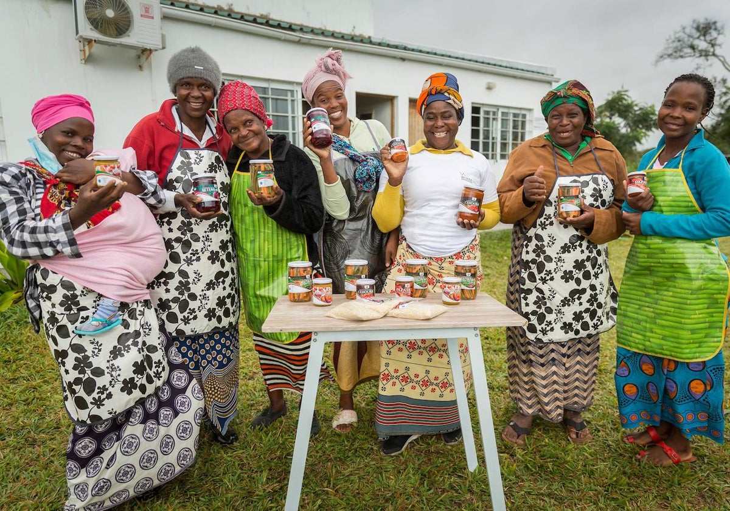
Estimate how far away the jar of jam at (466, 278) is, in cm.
217.4
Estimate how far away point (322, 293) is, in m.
2.102
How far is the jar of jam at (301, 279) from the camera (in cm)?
216.0
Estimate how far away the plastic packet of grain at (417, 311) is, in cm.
194.1
